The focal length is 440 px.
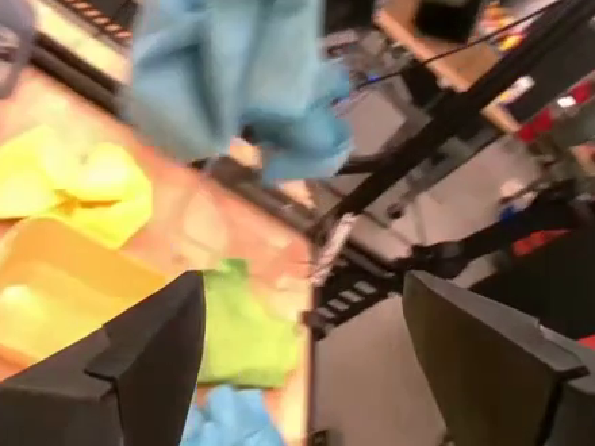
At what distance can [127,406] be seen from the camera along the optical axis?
0.198ft

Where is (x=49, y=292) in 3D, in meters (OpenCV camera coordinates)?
(-0.292, 0.082, 0.494)

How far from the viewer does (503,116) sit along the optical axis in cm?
321.0

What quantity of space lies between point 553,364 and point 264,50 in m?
0.17

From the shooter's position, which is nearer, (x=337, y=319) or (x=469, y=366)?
(x=469, y=366)

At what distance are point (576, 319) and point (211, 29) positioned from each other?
7.552 ft

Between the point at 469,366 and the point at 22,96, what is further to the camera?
the point at 22,96

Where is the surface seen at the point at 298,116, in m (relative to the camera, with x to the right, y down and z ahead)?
(0.000, -0.048, 0.199)

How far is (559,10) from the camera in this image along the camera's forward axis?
62.6cm

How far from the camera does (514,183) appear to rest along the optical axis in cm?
549.3

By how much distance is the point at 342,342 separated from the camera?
2.25 metres

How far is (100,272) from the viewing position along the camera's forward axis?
515 millimetres

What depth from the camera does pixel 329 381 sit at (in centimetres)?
201.7

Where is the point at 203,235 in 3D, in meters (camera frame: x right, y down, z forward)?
(-0.159, 0.022, 0.730)

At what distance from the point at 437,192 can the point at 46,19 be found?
411.5 cm

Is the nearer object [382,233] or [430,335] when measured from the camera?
[430,335]

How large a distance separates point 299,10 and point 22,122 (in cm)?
60.3

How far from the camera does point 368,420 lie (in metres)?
2.04

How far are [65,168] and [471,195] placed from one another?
5.05 m

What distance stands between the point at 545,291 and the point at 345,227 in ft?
5.99

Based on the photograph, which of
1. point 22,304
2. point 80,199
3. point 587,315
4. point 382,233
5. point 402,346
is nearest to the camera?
point 22,304

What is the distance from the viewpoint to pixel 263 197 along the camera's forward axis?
886 millimetres

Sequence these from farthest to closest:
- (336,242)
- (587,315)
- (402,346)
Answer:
(402,346), (587,315), (336,242)
